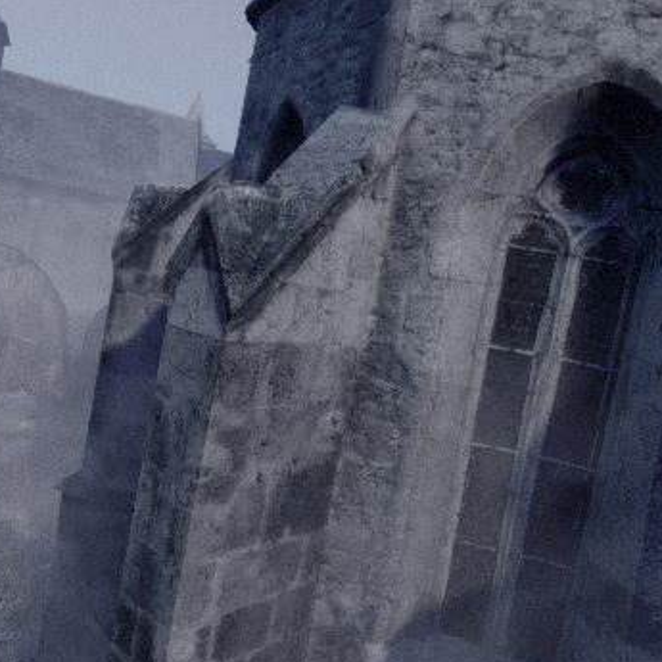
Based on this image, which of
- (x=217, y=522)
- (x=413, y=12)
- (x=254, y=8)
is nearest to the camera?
(x=217, y=522)

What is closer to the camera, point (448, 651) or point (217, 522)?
point (217, 522)

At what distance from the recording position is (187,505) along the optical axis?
10.5 ft

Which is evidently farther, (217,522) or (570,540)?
(570,540)

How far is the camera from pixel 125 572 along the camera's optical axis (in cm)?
350

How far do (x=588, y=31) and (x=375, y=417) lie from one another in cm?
255

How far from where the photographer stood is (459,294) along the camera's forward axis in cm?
379

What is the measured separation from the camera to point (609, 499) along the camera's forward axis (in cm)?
379

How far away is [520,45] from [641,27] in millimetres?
628

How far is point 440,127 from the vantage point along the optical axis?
3656mm

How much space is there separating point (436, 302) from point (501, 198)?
81 cm

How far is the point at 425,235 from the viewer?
3.72m

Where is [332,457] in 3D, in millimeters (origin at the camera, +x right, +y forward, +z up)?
(5, 3935, -792)

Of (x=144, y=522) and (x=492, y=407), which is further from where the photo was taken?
(x=492, y=407)

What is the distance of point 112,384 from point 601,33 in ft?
17.5

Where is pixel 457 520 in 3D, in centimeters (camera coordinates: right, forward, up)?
(82, 413, -124)

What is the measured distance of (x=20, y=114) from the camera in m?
34.4

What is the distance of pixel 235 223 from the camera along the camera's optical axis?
312 centimetres

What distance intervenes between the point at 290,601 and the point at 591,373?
238 centimetres

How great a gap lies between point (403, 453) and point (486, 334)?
3.09 ft

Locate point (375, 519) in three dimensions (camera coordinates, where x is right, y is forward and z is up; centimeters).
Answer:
(27, 392, -117)

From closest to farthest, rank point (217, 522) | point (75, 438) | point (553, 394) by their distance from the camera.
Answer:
1. point (217, 522)
2. point (553, 394)
3. point (75, 438)

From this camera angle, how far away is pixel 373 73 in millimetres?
3930
